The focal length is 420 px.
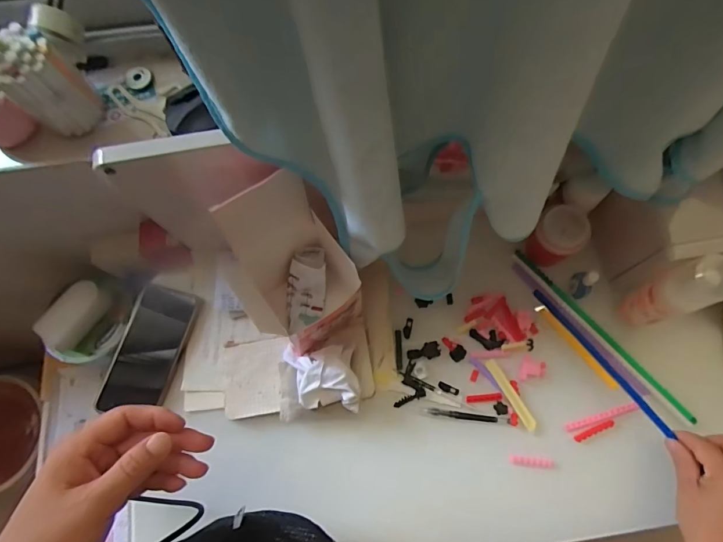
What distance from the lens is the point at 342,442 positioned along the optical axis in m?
0.462

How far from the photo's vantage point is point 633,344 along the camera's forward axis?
486 millimetres

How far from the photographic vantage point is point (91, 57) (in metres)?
0.433

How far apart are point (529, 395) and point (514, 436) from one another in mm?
52

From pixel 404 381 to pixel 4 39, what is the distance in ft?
1.575

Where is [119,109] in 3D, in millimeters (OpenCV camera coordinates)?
(-237, -156, 436)

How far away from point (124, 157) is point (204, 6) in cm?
22.4

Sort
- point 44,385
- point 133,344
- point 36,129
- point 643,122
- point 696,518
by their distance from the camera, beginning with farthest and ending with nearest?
1. point 44,385
2. point 133,344
3. point 36,129
4. point 696,518
5. point 643,122

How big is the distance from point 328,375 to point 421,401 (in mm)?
119

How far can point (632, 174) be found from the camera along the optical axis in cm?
33.8

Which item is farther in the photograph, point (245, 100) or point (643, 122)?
point (643, 122)

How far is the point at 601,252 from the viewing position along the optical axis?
511 mm

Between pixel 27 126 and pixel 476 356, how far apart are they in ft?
1.682

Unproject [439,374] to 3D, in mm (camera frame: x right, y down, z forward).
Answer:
(96, 126, 491)

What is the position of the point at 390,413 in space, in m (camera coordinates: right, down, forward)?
(0.035, 0.169, 0.478)

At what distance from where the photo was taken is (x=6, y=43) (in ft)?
1.180

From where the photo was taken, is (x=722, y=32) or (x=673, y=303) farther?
(x=673, y=303)

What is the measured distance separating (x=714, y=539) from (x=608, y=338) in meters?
0.215

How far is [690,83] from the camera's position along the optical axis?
274mm

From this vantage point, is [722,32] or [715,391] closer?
[722,32]

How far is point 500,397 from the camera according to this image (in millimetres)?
475

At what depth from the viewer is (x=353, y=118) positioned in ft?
0.782

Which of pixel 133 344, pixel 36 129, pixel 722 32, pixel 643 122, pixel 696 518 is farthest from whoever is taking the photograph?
pixel 133 344
